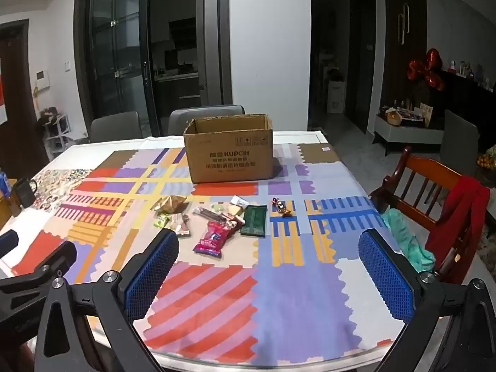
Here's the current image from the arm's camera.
The width across the dark green packet works out to two inches.
The physical width of the brown cardboard box at <227, 149> comes out to nine inches.
The camera sees the brown cardboard box at <227, 149> at a depth of twenty-two inches.
